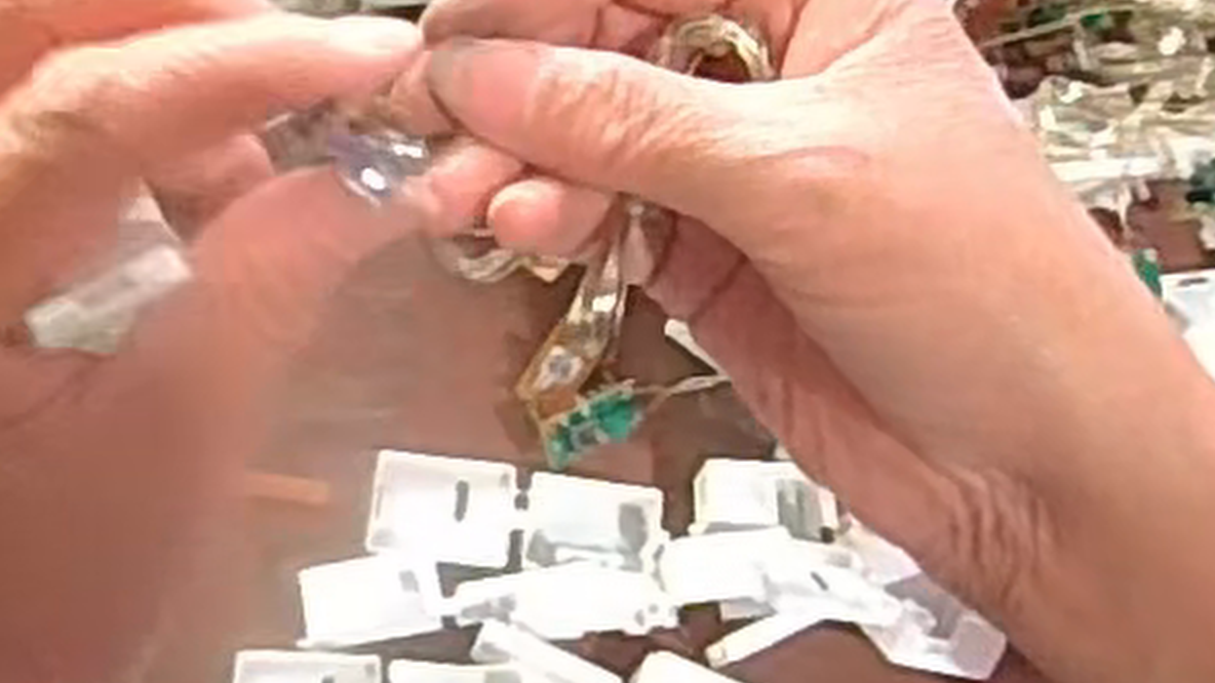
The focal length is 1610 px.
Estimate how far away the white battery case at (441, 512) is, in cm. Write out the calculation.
Edge pixels: (370, 502), (519, 520)
True span ≈ 2.9 cm
Span in the image = √((519 - 370)² + (520 - 502)²) = 150 px
Distance from the camera = focal length · true span / span in the image = 1610 · 2.9 / 150 = 31.1 cm
